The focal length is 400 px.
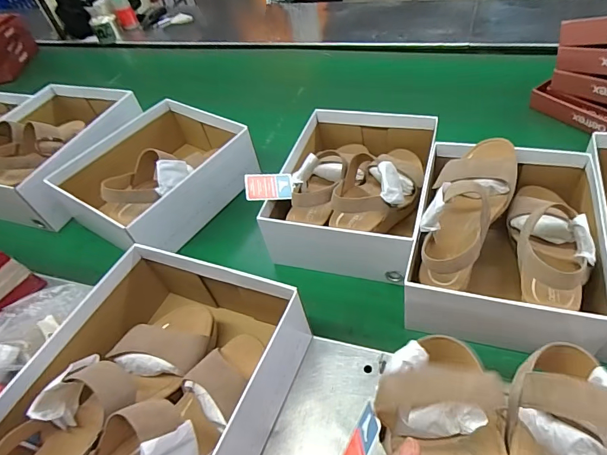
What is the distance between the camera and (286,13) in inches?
57.83

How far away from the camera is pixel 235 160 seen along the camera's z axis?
70.7 cm

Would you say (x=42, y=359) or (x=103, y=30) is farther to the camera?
(x=103, y=30)

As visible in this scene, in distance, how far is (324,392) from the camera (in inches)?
18.83

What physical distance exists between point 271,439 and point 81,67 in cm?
136.3

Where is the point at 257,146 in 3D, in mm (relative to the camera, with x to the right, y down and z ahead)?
(-90, -164, 830)

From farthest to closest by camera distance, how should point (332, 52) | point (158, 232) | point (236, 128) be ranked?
point (332, 52) → point (236, 128) → point (158, 232)

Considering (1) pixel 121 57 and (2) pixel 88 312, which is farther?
(1) pixel 121 57

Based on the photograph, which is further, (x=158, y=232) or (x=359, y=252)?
(x=158, y=232)

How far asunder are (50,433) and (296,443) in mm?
241

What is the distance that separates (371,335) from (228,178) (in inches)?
14.37

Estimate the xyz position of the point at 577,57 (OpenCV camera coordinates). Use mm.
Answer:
(478, -298, 661)

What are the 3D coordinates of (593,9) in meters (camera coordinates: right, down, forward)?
(0.777, -0.585, 1.008)

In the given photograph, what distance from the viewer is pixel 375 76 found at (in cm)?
102.3

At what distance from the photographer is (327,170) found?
0.67 meters

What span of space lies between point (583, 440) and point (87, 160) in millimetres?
800

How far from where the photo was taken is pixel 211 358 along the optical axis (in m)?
0.47

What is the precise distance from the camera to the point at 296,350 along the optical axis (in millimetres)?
476

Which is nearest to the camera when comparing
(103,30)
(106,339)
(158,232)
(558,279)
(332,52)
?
(558,279)

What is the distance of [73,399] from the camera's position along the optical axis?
44.0 centimetres

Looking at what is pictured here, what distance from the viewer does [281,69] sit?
3.342ft

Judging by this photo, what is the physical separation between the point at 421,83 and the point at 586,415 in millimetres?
960

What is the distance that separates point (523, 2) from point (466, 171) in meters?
0.89
